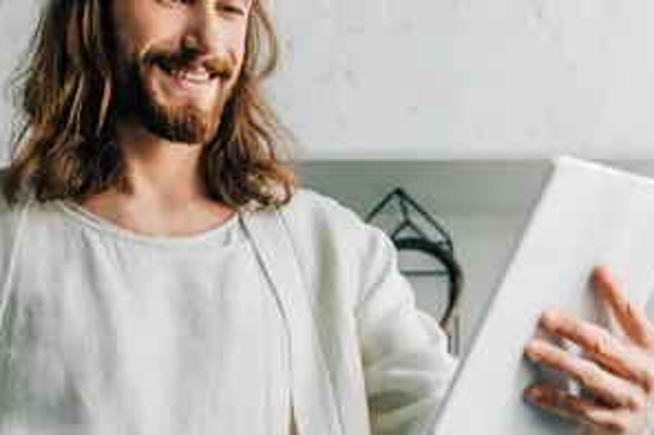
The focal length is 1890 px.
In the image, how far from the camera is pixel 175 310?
1851 mm

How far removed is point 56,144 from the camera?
193 centimetres

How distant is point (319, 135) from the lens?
3137 mm

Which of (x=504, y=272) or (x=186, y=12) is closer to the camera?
(x=504, y=272)

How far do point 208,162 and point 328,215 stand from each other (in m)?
0.14

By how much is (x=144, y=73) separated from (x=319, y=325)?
31 cm

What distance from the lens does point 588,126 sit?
10.2ft

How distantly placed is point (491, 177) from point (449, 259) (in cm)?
16

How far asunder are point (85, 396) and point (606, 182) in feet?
1.76

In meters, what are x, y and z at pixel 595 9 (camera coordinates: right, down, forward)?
(0.45, -0.35, 3.17)

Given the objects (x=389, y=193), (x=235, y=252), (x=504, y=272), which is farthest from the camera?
(x=389, y=193)

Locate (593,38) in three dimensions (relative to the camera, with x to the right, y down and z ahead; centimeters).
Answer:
(45, -30, 315)

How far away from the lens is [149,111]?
191cm

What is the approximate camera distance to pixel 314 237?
1.96 metres

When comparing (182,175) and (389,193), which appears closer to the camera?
(182,175)

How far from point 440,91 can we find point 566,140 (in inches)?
8.9

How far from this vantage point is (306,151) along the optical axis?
9.37 feet

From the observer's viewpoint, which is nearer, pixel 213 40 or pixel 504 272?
pixel 504 272

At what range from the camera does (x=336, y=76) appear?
3.17 m

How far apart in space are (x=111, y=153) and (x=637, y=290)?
0.57 m

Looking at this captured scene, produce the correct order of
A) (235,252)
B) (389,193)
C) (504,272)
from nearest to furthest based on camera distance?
(504,272) → (235,252) → (389,193)

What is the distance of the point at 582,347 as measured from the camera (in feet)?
5.30

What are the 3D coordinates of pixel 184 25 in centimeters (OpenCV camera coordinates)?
(-15, -20, 192)
